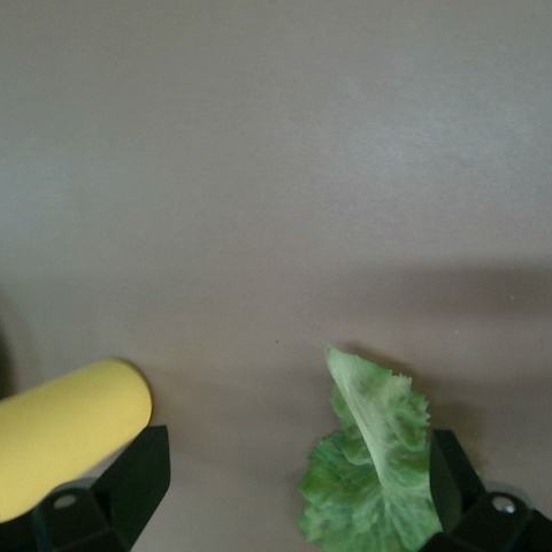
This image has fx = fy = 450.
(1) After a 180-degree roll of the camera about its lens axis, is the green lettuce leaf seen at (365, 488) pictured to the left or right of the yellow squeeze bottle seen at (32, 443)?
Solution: Left
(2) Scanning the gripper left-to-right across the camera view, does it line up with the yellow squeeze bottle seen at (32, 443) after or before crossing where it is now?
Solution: Before
